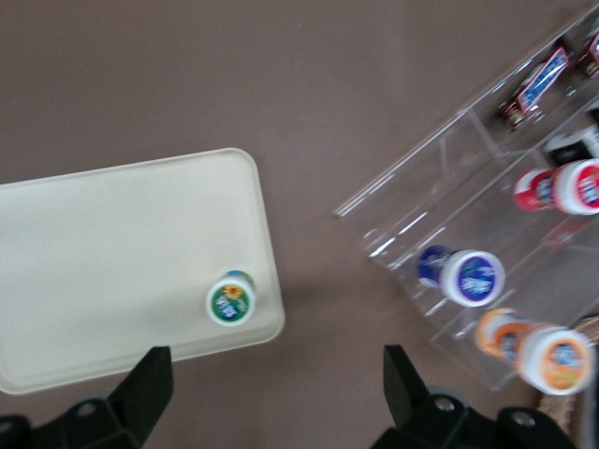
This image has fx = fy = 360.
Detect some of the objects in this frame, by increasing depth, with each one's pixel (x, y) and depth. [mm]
orange and white bottle: [555, 359], 291 mm
red and white bottle: [572, 188], 356 mm
white bottle green label: [231, 303], 411 mm
white plastic tray: [100, 268], 473 mm
chocolate candy bar: [530, 92], 477 mm
brown woven basket: [560, 408], 498 mm
clear plastic organizer: [455, 190], 516 mm

